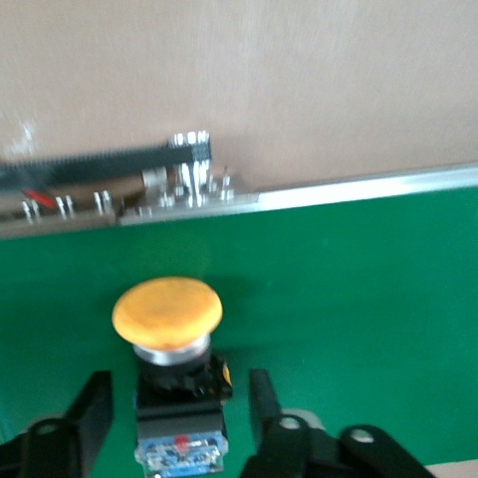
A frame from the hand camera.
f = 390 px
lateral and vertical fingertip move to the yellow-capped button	left 5mm / up 37mm
